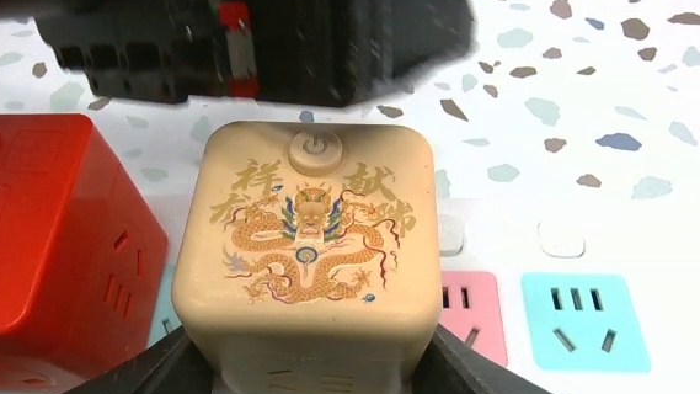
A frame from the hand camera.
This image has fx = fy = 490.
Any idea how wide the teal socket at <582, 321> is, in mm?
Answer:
40mm
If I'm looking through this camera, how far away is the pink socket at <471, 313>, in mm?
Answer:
176mm
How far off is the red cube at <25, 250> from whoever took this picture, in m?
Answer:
0.100m
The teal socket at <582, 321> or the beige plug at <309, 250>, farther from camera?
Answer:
The teal socket
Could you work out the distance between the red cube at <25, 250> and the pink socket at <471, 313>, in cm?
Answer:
14.1cm
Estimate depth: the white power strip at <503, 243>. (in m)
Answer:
0.189m
